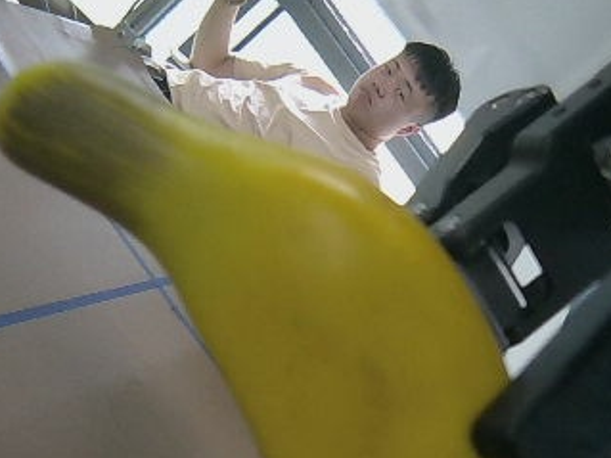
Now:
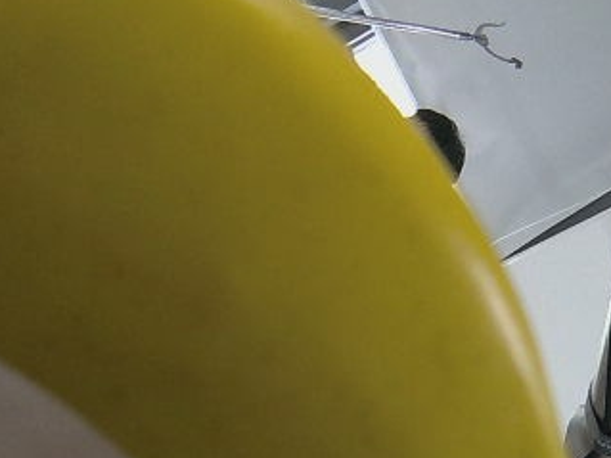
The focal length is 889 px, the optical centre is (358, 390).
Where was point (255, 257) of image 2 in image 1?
out of view
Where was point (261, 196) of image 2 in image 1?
out of view
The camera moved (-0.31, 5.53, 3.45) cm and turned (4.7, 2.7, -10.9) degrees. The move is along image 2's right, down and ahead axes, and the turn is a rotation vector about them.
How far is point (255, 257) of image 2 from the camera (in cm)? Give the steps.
In image 1: out of view, so can't triangulate
Depth ~ 8.5 cm
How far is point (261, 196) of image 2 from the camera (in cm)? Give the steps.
In image 1: out of view, so can't triangulate
Depth ~ 8.4 cm
